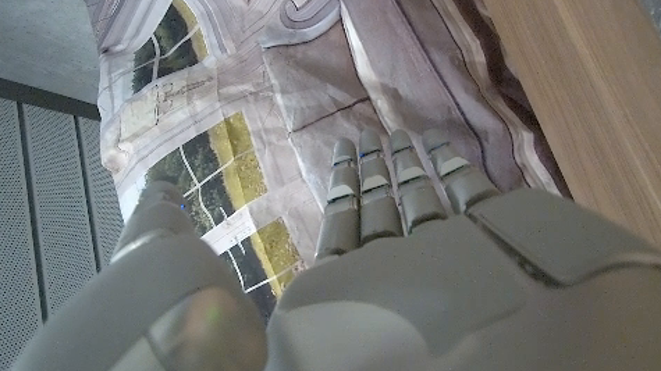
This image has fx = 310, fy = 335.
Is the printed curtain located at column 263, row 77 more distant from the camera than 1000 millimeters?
no

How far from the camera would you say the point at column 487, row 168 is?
approximately 470 millimeters

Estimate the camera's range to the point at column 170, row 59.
approximately 698 millimeters

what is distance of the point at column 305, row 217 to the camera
approximately 506 millimeters

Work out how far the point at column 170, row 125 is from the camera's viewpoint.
approximately 578 millimeters

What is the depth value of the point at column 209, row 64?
approximately 640 millimeters

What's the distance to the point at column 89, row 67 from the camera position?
approximately 1302 millimeters

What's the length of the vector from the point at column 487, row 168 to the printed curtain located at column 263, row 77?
approximately 409 millimeters

